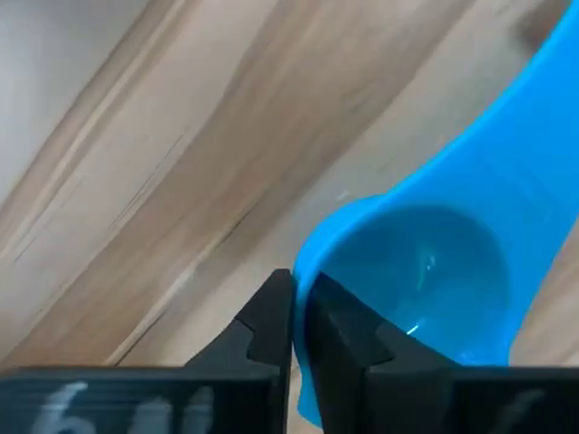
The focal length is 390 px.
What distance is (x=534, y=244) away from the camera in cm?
12.8

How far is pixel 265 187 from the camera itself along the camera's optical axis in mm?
119

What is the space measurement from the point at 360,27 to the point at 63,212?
0.335 feet

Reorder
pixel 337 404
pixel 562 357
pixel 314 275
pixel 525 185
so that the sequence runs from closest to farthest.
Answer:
pixel 337 404 < pixel 314 275 < pixel 525 185 < pixel 562 357

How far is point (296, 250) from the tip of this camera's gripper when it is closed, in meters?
0.018

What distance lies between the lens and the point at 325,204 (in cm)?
12.2

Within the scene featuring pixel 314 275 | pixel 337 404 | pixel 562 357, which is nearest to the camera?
pixel 337 404

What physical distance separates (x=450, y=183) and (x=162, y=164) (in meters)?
0.085

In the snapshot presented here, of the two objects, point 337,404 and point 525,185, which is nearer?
point 337,404

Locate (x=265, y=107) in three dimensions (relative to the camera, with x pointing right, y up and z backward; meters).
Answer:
(-0.007, 0.031, -0.112)

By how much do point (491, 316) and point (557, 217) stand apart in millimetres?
37

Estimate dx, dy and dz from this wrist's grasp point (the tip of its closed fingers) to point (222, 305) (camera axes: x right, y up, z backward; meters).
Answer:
(-0.025, -0.009, -0.018)

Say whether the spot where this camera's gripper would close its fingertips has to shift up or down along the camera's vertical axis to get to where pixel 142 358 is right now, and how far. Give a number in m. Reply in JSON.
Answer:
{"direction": "down", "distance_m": 0.029}

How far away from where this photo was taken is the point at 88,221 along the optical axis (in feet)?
0.379

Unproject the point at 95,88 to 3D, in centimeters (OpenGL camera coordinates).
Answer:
(-5.4, 3.6, -10.6)

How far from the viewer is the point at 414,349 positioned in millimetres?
65

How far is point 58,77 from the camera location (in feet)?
0.341

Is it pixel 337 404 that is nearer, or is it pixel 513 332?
pixel 337 404

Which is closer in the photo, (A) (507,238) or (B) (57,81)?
(B) (57,81)

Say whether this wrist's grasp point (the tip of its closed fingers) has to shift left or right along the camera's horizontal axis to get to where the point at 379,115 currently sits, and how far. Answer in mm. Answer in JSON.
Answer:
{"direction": "right", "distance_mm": 23}

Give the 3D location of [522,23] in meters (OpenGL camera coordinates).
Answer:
(0.065, 0.054, -0.114)

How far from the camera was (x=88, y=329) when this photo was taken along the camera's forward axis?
12.5cm

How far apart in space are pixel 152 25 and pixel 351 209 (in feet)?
0.249

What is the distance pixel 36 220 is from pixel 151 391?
10.3 centimetres

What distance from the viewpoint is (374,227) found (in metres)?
0.114

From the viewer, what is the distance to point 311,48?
109 millimetres

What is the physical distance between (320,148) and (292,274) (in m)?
0.039
